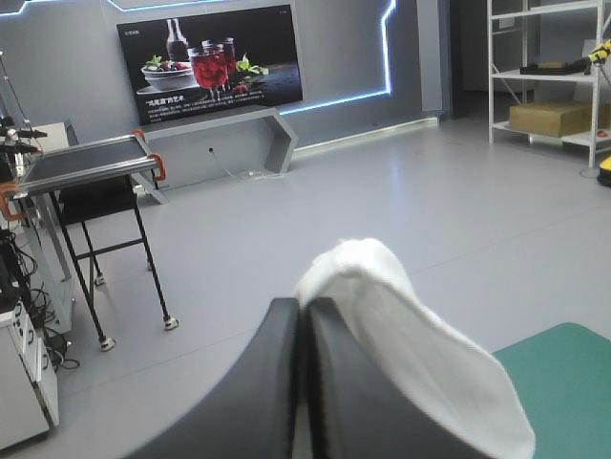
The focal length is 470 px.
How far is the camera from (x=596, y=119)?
13.457ft

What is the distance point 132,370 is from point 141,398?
0.254m

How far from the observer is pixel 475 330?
7.279ft

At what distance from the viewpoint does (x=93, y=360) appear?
2.608 metres

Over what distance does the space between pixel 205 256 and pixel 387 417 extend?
362.0cm

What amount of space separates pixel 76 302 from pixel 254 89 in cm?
318.3

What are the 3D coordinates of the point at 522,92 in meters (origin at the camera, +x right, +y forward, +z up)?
(2.513, 5.428, 1.296)

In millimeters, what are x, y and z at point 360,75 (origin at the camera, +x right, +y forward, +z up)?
(743, 6033, 1670)

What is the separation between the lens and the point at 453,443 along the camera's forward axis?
0.061 metres

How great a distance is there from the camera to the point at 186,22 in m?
5.074

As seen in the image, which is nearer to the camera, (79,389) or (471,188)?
(79,389)

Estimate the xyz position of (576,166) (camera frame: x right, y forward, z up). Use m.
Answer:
(2.377, 4.139, 0.339)

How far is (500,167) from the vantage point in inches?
174.01

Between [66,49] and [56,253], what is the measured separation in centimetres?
250.3

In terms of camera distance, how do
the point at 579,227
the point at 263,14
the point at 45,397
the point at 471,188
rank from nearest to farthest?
1. the point at 45,397
2. the point at 579,227
3. the point at 471,188
4. the point at 263,14

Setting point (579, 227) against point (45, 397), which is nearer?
point (45, 397)

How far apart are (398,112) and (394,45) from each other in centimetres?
85.6

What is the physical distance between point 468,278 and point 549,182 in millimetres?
1747

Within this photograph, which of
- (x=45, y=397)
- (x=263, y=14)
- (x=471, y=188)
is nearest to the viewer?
(x=45, y=397)

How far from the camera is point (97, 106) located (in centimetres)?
506.9

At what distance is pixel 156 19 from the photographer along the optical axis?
16.378ft

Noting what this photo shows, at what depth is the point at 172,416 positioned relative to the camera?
2.080m

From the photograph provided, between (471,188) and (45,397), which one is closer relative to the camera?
(45,397)
